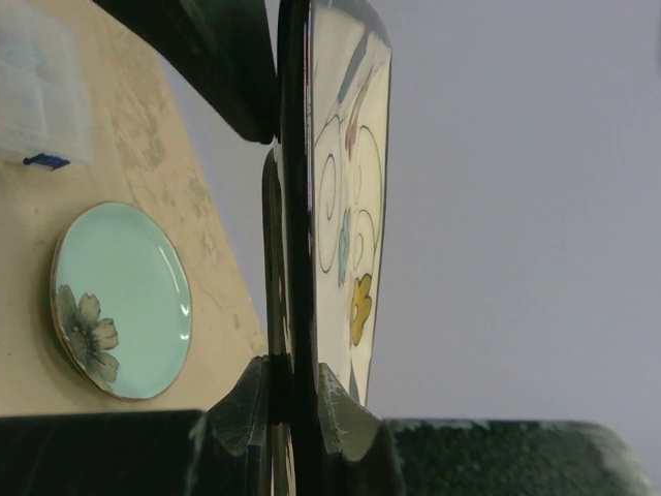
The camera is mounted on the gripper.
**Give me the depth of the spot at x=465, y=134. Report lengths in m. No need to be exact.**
0.63 m

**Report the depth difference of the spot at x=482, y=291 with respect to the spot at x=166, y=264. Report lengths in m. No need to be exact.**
0.18 m

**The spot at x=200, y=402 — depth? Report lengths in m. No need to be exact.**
0.54 m

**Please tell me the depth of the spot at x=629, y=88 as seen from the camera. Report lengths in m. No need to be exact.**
0.58 m

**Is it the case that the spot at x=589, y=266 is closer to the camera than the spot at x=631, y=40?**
no

